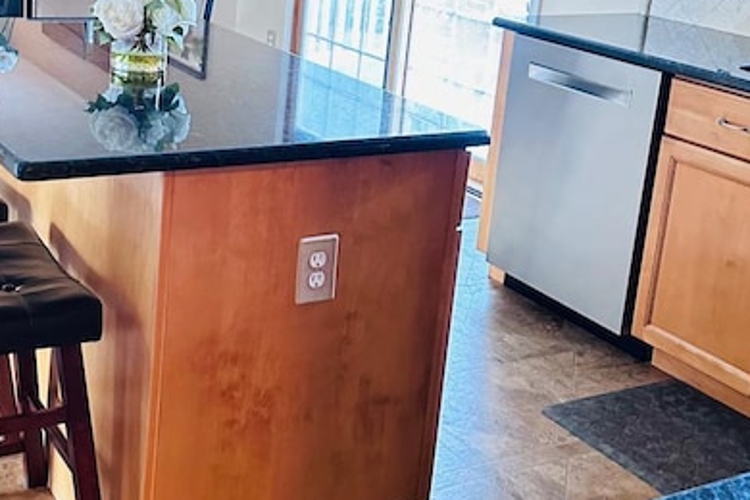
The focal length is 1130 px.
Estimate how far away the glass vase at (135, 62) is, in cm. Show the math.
Edges: (109, 62), (167, 62)
Actual size: about 11.7 cm
Size in pixels = 167 - 109 = 58 px
Distance from the camera = focal length * actual size / size in pixels = 1130 * 11.7 / 58 = 227.9 cm
